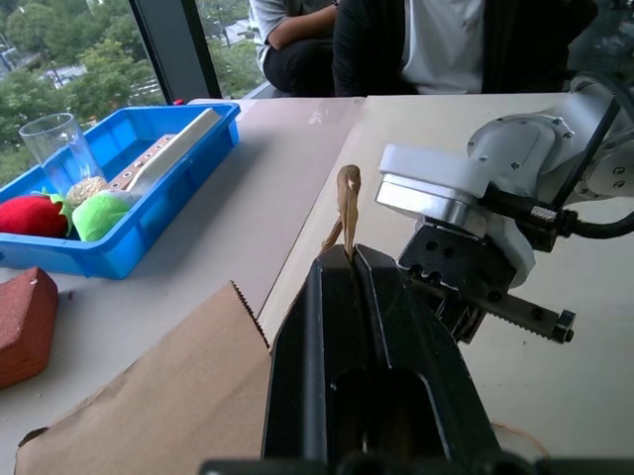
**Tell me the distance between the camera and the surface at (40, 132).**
The surface at (40, 132) sits 44.7 cm from the camera.

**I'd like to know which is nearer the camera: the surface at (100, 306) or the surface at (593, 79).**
The surface at (100, 306) and the surface at (593, 79) differ in depth, and the closer of them is the surface at (593, 79).

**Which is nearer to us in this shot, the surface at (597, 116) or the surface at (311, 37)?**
Of the surface at (311, 37) and the surface at (597, 116), the one nearer the lens is the surface at (597, 116).

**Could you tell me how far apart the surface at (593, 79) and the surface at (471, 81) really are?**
The distance of the surface at (593, 79) from the surface at (471, 81) is about 71.7 cm.

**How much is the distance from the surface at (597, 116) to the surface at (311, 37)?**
From the surface at (597, 116) to the surface at (311, 37) it is 96.9 cm.

